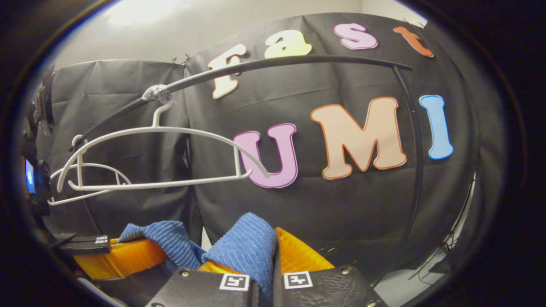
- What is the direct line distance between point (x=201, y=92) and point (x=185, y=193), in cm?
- 66.4 centimetres
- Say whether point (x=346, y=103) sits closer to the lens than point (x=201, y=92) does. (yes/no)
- yes
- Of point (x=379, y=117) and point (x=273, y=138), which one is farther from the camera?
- point (x=273, y=138)
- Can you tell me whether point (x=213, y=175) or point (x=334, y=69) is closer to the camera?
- point (x=334, y=69)
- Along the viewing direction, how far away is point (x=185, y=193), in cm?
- 75.8 centimetres
